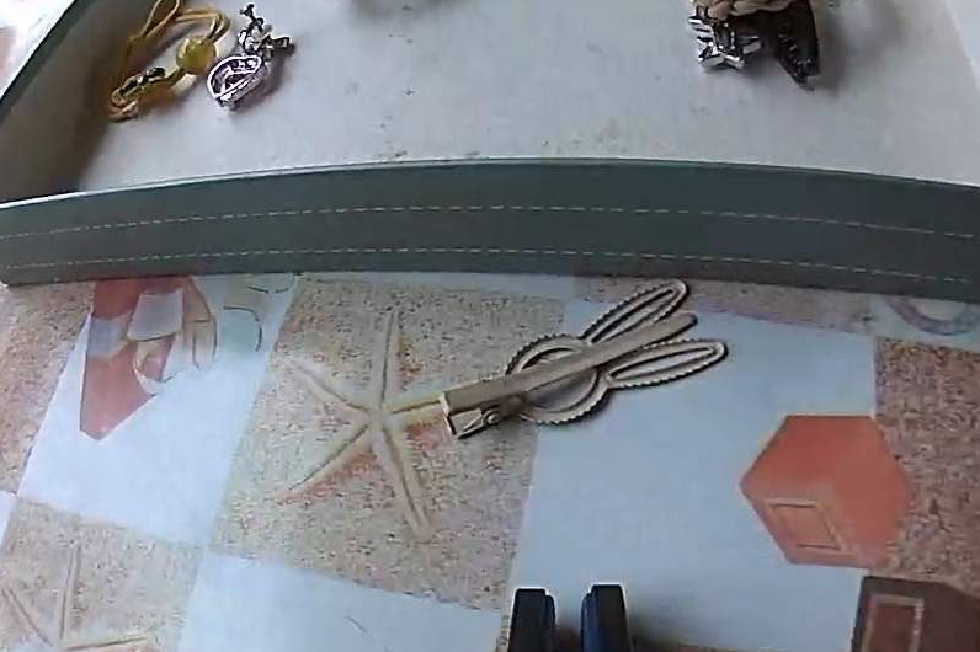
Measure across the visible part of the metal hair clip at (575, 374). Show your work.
Real size: about 5.4 cm
Edge pixels: (452, 432), (694, 319)
Apparent size = sqrt((694 - 452)^2 + (432 - 319)^2) = 267 px
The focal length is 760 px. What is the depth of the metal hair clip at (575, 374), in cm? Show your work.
Depth = focal length * real size / apparent size = 760 * 5.4 / 267 = 15.4 cm
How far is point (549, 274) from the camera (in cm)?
16.0
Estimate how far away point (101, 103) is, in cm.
20.7
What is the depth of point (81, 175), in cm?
19.7
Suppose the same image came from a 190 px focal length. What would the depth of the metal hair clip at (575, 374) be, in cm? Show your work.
Depth = focal length * real size / apparent size = 190 * 5.4 / 267 = 3.8 cm
